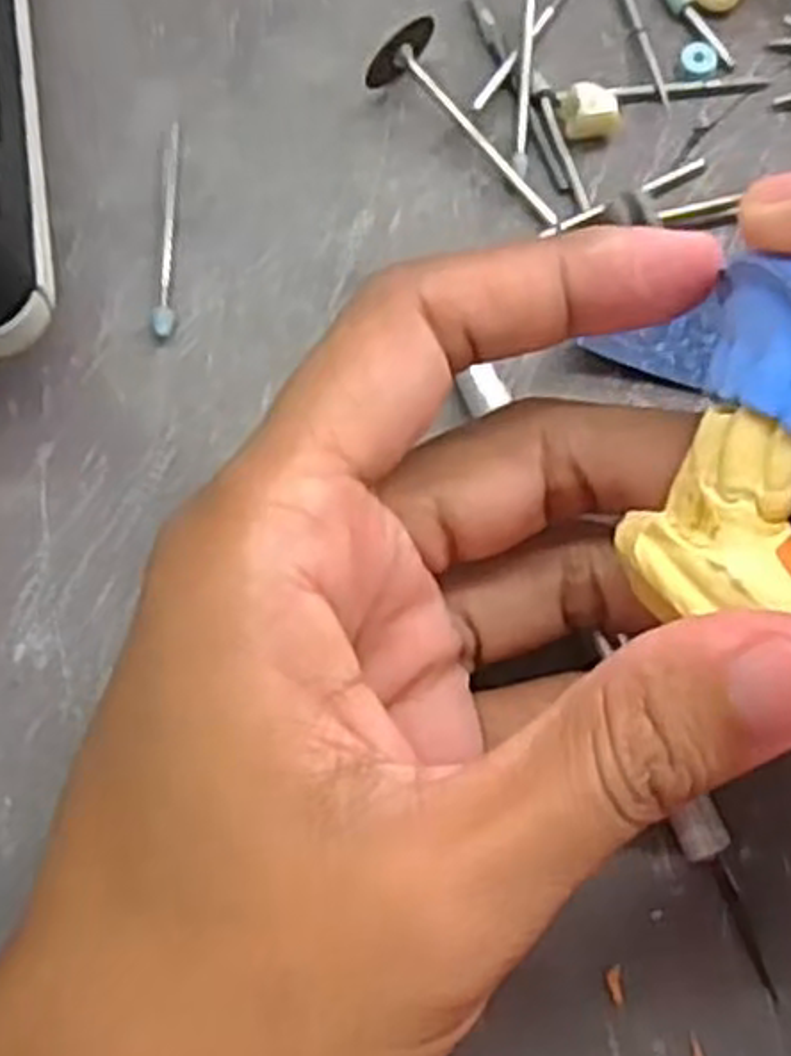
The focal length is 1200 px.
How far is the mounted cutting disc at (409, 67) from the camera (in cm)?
22.9
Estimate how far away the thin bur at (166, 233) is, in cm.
23.0
